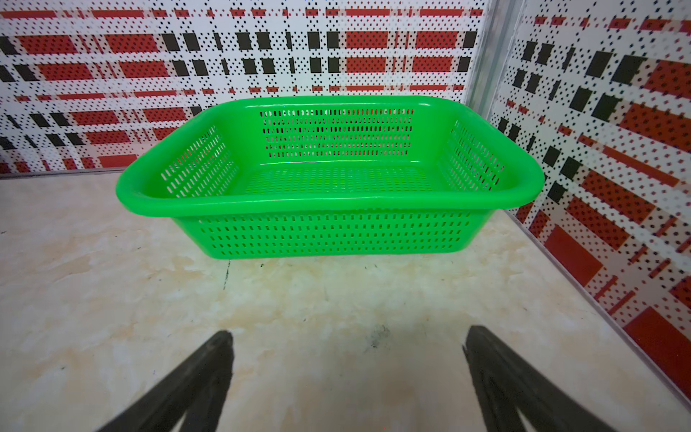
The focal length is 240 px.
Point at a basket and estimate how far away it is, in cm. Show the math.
Position in the image: (328, 204)
Edges: (118, 182), (541, 169)
Apparent size = √((541 - 118)² + (182 - 169)²) = 423 px
Actual size ≈ 37.2 cm
Distance from the camera = focal length × actual size / apparent size = 240 × 37.2 / 423 = 21.1 cm
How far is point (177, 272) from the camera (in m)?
0.261
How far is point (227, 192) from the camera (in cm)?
34.6
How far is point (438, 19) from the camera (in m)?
0.394
